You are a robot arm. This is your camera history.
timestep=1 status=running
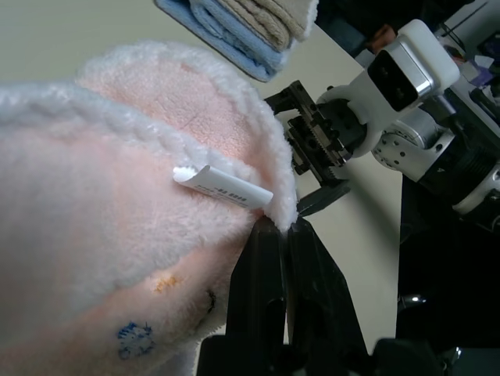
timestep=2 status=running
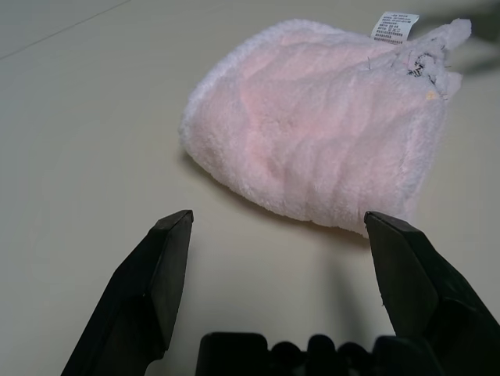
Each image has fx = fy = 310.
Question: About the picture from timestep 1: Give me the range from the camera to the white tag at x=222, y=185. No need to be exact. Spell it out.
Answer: sixteen centimetres

